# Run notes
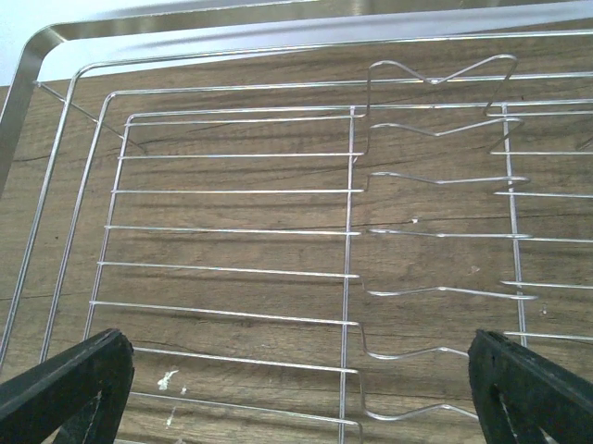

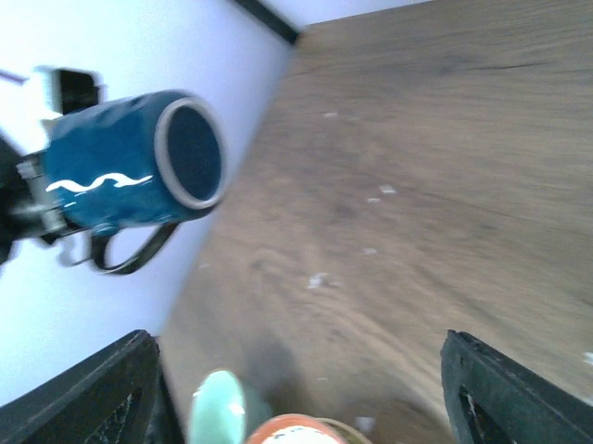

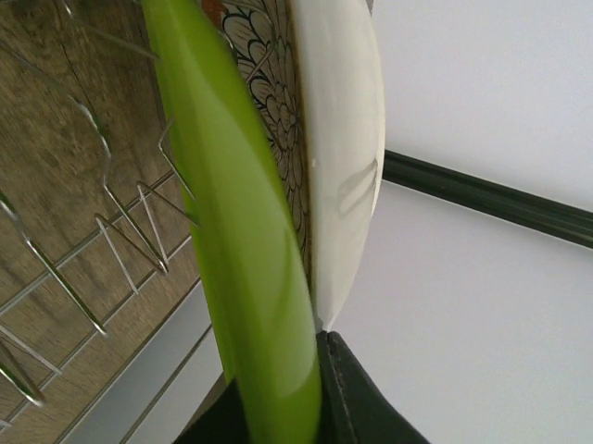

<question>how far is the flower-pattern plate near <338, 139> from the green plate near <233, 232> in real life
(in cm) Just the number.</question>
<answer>3.3</answer>
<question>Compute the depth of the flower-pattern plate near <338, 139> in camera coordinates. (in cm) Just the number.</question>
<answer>8.2</answer>
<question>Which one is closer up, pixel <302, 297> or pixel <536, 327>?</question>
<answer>pixel <302, 297></answer>
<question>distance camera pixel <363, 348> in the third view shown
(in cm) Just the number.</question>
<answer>36.0</answer>
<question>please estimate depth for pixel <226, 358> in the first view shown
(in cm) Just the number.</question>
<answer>26.9</answer>
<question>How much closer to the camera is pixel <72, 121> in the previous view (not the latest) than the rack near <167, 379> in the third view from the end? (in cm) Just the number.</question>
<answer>5.5</answer>
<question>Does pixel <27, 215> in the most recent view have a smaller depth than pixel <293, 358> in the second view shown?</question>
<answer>Yes</answer>
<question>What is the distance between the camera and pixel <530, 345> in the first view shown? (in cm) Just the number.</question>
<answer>24.1</answer>
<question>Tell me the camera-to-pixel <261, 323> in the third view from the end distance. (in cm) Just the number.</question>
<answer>27.4</answer>
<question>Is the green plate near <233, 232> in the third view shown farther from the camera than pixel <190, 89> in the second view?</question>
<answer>No</answer>
